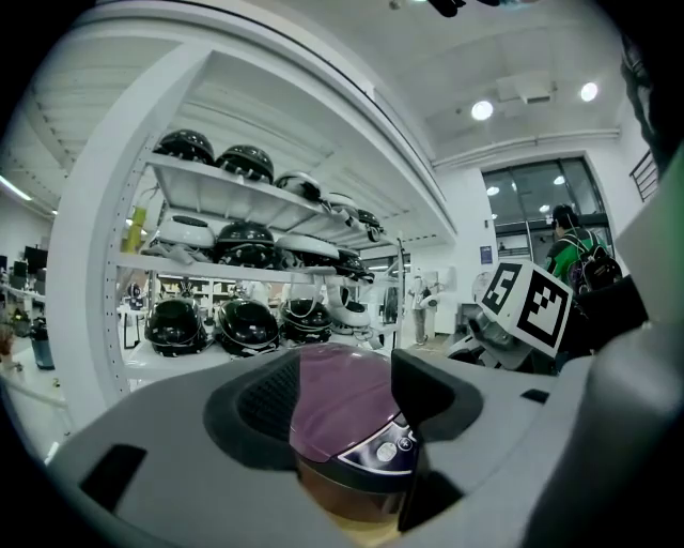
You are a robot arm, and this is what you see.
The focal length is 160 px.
lens-to-cooker at (337, 397) distance: 0.187 meters.
estimated depth of the surface at (214, 199): 0.764 meters.
distance between the surface at (395, 207) and the cooker at (337, 397): 3.218 meters.
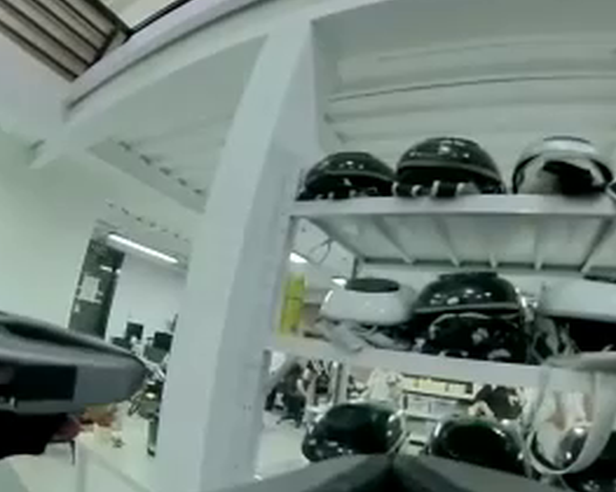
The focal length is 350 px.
lens-to-surface at (254, 256) distance: 1.095 meters.
estimated depth of the surface at (610, 153): 1.722 meters.
distance between the surface at (132, 10) and the surface at (244, 359): 5.504 meters.
